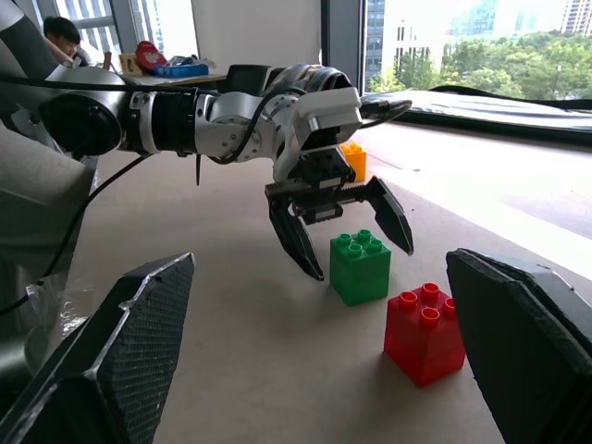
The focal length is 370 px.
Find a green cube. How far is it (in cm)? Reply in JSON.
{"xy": [361, 259], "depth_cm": 23.6}
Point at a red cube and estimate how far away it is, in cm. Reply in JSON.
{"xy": [422, 337], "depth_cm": 17.8}
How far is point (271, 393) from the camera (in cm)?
18.9
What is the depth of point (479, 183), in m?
0.413
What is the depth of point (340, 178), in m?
0.281
